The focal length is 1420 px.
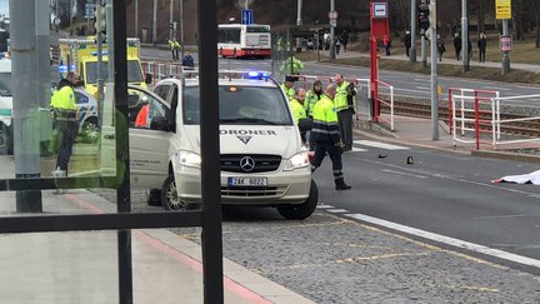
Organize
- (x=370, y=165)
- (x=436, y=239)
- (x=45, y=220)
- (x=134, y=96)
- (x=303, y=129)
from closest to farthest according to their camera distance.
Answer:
(x=45, y=220), (x=134, y=96), (x=436, y=239), (x=303, y=129), (x=370, y=165)

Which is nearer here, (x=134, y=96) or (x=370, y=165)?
(x=134, y=96)

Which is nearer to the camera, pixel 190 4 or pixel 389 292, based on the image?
pixel 190 4

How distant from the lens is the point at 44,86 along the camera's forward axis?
5.70 m

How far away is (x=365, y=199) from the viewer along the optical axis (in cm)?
2116

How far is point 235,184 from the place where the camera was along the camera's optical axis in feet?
58.9

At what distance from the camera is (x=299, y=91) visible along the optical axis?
2517 cm

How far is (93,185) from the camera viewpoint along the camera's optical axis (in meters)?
5.64

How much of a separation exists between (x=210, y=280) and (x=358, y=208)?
15024 millimetres

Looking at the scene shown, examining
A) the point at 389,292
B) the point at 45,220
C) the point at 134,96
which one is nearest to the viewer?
the point at 45,220

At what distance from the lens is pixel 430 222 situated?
18.0 metres

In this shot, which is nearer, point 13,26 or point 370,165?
point 13,26

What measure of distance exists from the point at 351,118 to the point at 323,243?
51.4 ft

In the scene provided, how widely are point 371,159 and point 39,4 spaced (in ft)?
78.8

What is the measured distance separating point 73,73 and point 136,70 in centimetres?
45

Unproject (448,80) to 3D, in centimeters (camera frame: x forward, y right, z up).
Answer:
(6581, 831, 333)

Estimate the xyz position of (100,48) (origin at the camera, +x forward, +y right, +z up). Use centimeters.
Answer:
(591, -70, 43)

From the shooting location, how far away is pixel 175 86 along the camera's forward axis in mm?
7436

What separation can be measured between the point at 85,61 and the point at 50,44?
6.5 inches

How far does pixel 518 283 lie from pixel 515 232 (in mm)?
4033

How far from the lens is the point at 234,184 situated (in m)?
18.0

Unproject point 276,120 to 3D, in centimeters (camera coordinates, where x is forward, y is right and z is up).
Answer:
(1900, 9, 42)

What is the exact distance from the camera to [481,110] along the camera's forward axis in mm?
44792
